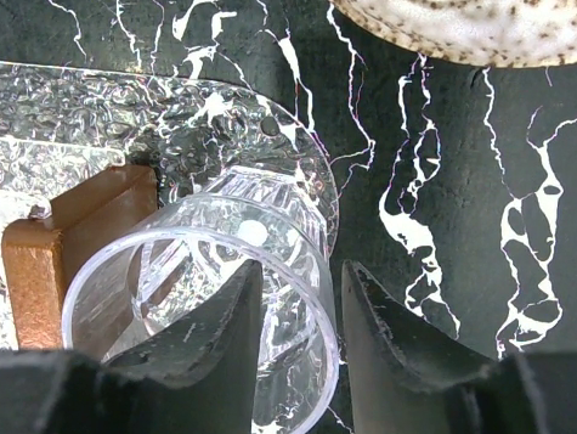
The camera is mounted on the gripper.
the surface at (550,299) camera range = 0.22 meters
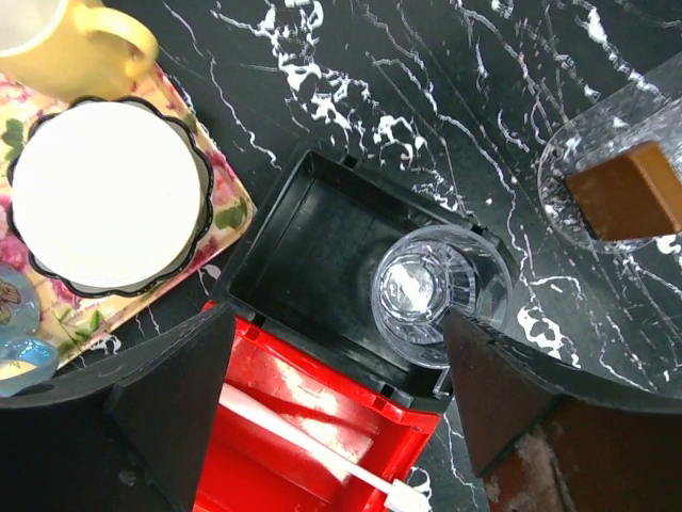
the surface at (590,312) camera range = 0.33 meters
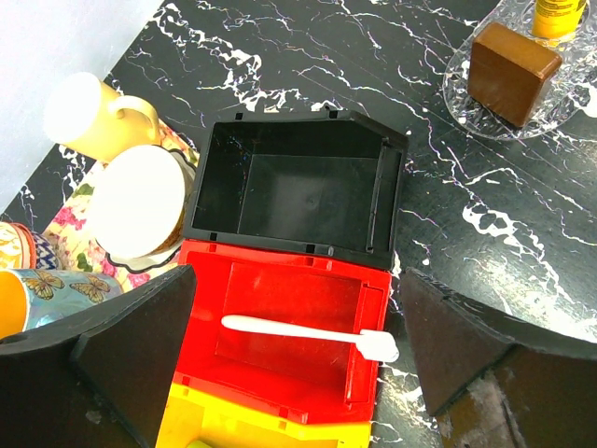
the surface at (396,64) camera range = 0.37 meters
